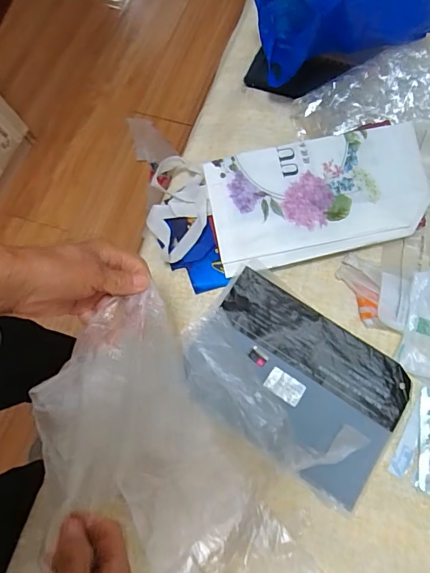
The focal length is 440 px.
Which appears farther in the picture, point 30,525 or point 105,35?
point 105,35

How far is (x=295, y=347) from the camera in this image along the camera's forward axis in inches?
23.00

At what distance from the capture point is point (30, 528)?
1.964ft

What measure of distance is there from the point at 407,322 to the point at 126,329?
0.355 meters

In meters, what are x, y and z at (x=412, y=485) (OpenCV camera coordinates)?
(0.243, 0.240, 0.527)

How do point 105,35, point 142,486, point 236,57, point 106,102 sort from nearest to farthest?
point 142,486 < point 236,57 < point 106,102 < point 105,35

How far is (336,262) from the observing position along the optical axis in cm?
60.8

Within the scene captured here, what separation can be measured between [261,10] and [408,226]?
392 mm

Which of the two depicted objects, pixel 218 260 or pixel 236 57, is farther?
pixel 236 57

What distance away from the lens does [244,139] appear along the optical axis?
26.53 inches

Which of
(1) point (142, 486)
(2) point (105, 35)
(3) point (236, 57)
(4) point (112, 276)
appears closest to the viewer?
(4) point (112, 276)

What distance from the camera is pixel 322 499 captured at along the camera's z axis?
53.9cm

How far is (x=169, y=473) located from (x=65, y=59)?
1.506 metres

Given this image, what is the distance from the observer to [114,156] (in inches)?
48.99

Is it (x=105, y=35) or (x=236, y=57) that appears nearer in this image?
(x=236, y=57)

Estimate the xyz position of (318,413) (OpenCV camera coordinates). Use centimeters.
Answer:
(13.6, 16.1, 56.5)

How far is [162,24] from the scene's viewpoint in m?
1.412

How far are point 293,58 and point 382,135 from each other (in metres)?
0.177

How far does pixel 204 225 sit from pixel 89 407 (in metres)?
0.291

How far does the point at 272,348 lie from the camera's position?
1.933ft

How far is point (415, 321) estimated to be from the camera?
541 mm

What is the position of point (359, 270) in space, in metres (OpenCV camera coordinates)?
(0.205, -0.023, 0.593)

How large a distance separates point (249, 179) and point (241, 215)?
5.5cm
